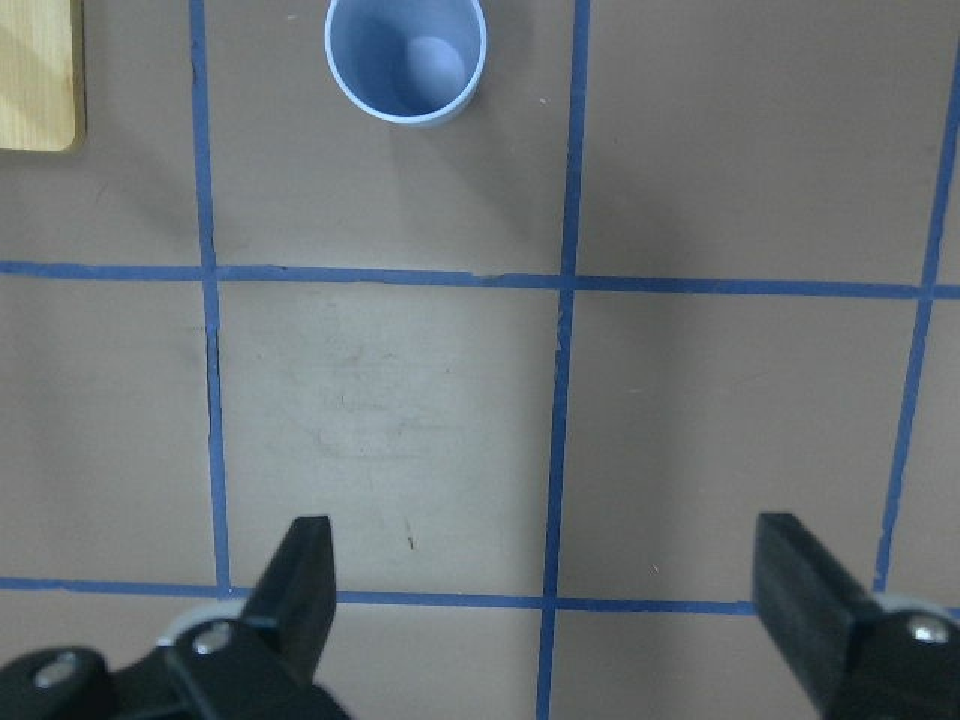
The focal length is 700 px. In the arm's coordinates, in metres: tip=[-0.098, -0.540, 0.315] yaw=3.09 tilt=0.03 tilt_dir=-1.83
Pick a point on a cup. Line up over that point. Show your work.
Cup: pixel (405, 59)
Where the gripper would land: (516, 334)
Gap right in the image ≈ -0.067 m
Gap up in the image ≈ 0.175 m
Image right, in the arm's axes = (cos(yaw), sin(yaw)) = (cos(3.09), sin(3.09)) = (-0.999, 0.052)
Image up, in the arm's axes = (-sin(yaw), cos(yaw)) = (-0.052, -0.999)
Move = gap right · image right + gap up · image up = -0.067 · (-0.999, 0.052) + 0.175 · (-0.052, -0.999) = (0.058, -0.178) m
New position = tip + move = (-0.098, -0.540) + (0.058, -0.178) = (-0.040, -0.718) m
Length of the move = √(0.058² + (-0.178)²) = 0.187 m
Lined up to begin with (within 0.02 m)? 0.187 ≥ 0.02, so no
